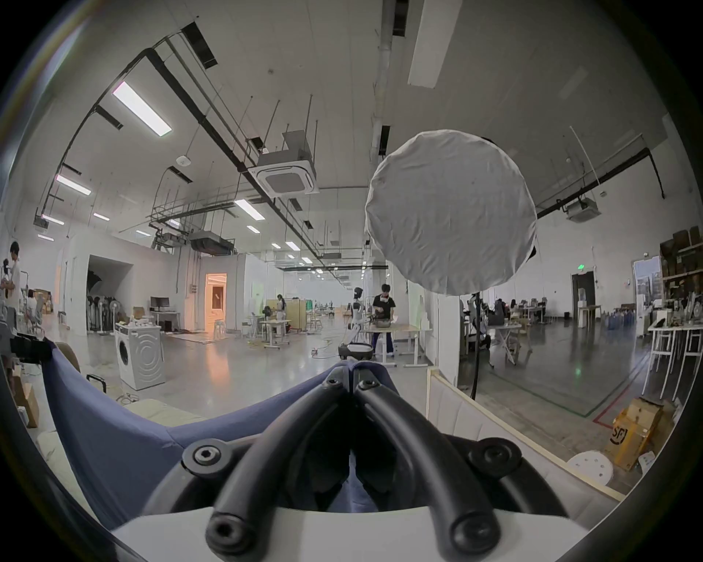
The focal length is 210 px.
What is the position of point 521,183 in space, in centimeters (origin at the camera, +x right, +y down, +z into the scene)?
(61.3, -35.6, 53.1)

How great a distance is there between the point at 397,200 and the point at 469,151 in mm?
399

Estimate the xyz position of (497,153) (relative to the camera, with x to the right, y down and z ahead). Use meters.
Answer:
(0.523, -0.460, 0.533)

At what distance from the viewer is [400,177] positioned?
2.567ft

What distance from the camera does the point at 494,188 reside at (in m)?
0.615

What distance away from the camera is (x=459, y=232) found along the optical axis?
2.686 ft

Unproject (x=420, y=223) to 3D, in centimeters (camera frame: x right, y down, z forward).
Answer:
(31.9, -26.9, 91.2)

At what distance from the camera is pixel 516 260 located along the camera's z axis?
710 millimetres

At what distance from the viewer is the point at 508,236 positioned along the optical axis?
682 mm

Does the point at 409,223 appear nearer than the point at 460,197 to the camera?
No

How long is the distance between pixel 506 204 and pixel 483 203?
0.099 meters

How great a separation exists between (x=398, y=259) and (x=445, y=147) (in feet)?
1.996

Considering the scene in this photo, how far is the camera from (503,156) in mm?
525

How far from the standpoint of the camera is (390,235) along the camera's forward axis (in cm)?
102.3

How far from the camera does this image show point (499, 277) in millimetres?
802

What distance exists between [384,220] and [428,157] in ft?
1.239

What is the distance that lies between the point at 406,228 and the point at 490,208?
41.1cm

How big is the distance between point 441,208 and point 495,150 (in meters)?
0.345

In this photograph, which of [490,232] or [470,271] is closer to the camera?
[490,232]

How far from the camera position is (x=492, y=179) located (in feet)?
1.966
